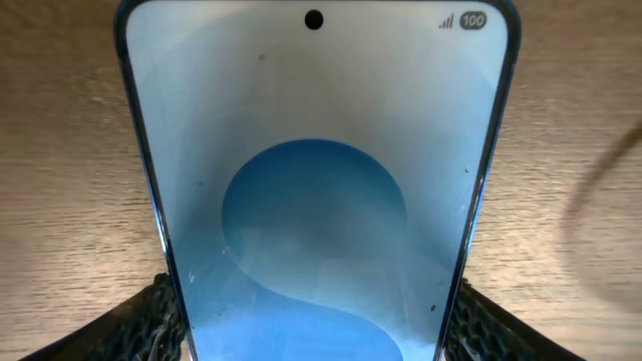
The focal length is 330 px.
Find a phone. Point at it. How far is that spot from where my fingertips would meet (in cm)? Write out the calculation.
Where the fingertips would meet: at (318, 296), depth ≈ 9.5 cm
Phone: at (317, 105), depth ≈ 6.5 cm
Forward = object depth − fingertip depth = 6.5 − 9.5 = -3.0 cm
Right of the fingertips ≈ 0.0 cm
Down from the fingertips ≈ -4.9 cm
Total distance = √(forward² + right² + down²) = √((-3.0)² + 0.0² + (-4.9)²) = 5.7 cm
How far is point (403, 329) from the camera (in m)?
0.090
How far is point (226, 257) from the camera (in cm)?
8.0
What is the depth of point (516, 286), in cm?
14.2
